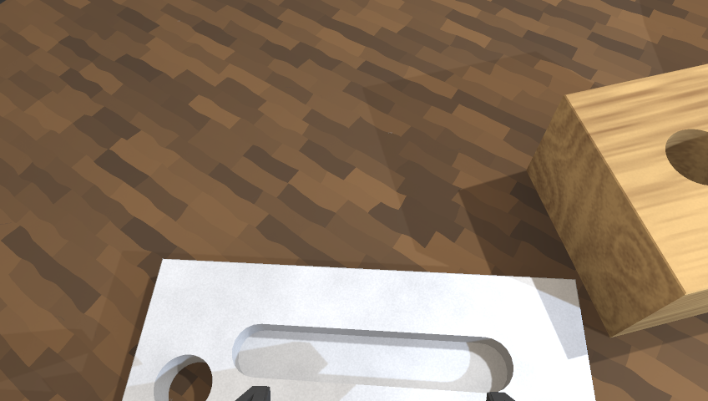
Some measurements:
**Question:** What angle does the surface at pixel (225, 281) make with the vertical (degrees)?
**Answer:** 90 deg

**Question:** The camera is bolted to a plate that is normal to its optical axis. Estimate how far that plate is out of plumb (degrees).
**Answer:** 60 deg

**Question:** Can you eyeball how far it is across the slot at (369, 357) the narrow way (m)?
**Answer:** 0.022 meters

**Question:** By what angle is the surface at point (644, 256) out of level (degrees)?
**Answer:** 90 deg

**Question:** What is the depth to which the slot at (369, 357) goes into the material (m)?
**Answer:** 0.011 meters

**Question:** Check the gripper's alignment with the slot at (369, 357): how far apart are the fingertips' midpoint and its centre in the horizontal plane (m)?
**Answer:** 0.020 meters

